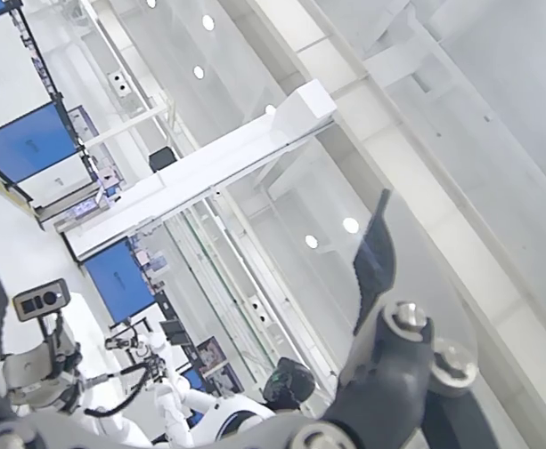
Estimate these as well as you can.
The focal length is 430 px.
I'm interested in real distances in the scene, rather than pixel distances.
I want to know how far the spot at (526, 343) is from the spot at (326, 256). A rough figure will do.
Close to 2.9 m.
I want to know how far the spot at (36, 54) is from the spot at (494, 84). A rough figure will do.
Close to 4.4 m.
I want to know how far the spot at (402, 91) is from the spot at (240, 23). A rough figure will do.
Close to 2.2 m.
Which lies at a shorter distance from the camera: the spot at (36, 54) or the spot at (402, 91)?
The spot at (36, 54) sits closer.
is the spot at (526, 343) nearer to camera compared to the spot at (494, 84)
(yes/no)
no
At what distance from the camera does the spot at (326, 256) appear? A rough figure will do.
The spot at (326, 256) sits about 7.6 m away.
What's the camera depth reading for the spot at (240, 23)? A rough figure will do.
Looks like 5.6 m.
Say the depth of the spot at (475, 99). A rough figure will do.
It's roughly 4.9 m from the lens.
